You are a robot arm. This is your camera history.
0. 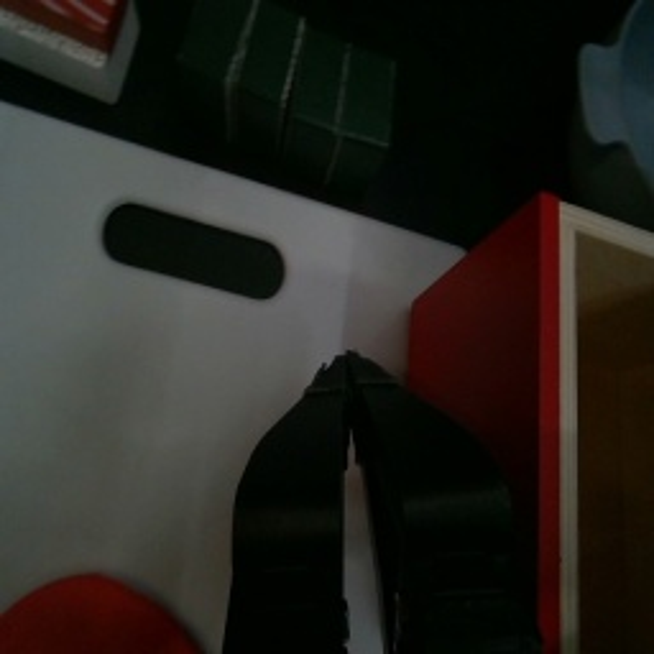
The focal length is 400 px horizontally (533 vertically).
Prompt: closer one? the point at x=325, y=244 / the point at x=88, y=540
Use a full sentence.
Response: Of the point at x=325, y=244 and the point at x=88, y=540, the shallower in depth is the point at x=88, y=540.

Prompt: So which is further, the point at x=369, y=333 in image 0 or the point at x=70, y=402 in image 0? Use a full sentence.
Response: Of the point at x=369, y=333 in image 0 and the point at x=70, y=402 in image 0, the more distant from the viewpoint is the point at x=369, y=333 in image 0.

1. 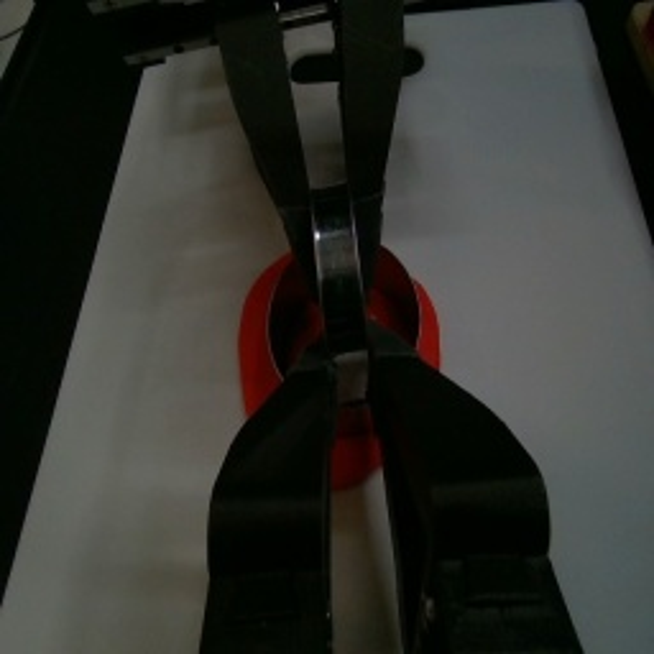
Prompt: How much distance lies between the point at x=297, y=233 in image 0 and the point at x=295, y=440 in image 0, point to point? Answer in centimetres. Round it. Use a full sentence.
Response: Going straight from the point at x=297, y=233 in image 0 to the point at x=295, y=440 in image 0 covers 12 centimeters.

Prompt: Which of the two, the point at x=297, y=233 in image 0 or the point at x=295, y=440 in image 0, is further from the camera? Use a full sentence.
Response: As for the point at x=297, y=233 in image 0 and the point at x=295, y=440 in image 0, the farther away is the point at x=297, y=233 in image 0.

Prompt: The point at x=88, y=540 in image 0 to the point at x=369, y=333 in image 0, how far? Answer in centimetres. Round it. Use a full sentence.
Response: In the real scene, the point at x=88, y=540 in image 0 and the point at x=369, y=333 in image 0 are separated by 14 centimeters, point to point.

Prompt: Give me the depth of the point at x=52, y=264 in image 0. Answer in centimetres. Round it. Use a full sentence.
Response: The depth at the point at x=52, y=264 in image 0 is 17 centimeters.

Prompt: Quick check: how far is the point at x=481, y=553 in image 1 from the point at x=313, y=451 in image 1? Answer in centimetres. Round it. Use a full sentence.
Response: The vector from the point at x=481, y=553 in image 1 to the point at x=313, y=451 in image 1 has a length of 4 centimeters.

